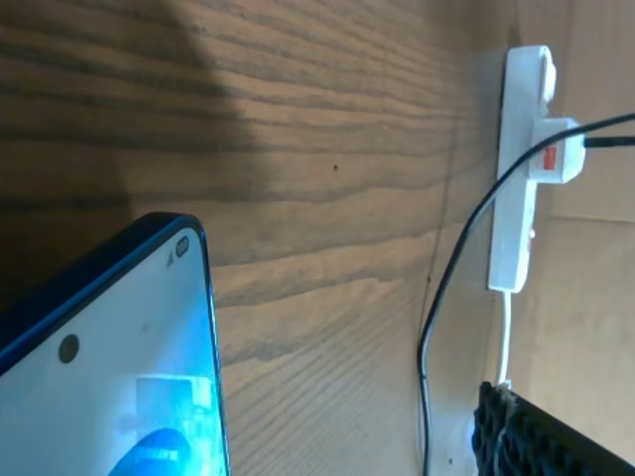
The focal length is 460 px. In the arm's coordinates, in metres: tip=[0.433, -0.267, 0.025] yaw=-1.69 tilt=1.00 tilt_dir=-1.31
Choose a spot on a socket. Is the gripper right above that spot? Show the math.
Socket: at (524, 166)
Spot straight below the gripper: (173, 371)
Offset right in the image: about 0.342 m
Offset up in the image: about 0.065 m
Image right, in the arm's axes = (cos(yaw), sin(yaw)) = (cos(-1.69), sin(-1.69)) = (-0.119, -0.993)
Image up, in the arm's axes = (-sin(yaw), cos(yaw)) = (0.993, -0.119)
Move = offset right * image right + offset up * image up = 0.342 * (-0.119, -0.993) + 0.065 * (0.993, -0.119) = (0.024, -0.347) m
New position = tip + move = (0.433, -0.267) + (0.024, -0.347) = (0.457, -0.614) m
Length of the move = sqrt(0.024^2 + (-0.347)^2) = 0.348 m
Lined up (within 0.02 m)? 0.348 >= 0.02, so no
